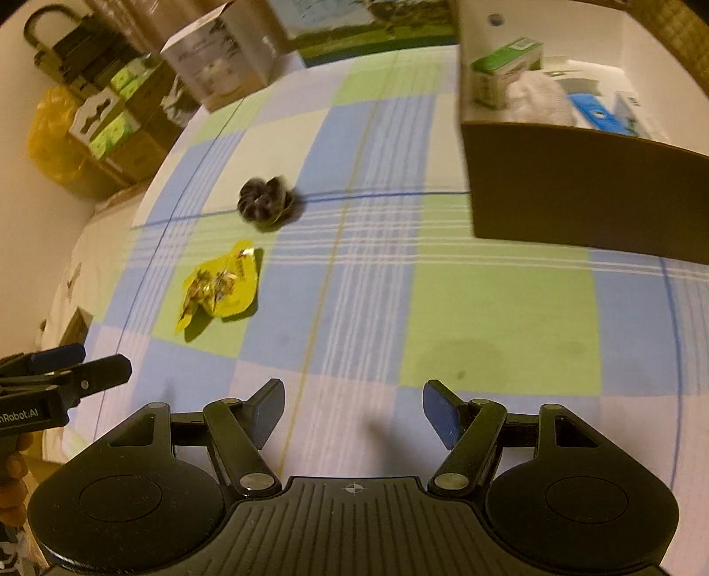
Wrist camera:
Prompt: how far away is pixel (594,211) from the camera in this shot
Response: Approximately 178 mm.

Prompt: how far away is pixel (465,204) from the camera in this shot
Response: Approximately 270 mm.

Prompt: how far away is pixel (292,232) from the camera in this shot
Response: Approximately 325 mm.

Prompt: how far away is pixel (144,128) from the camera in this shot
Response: Approximately 879 mm.

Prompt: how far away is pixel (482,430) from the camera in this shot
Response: Approximately 77 mm.

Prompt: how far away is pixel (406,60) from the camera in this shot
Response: Approximately 398 mm.

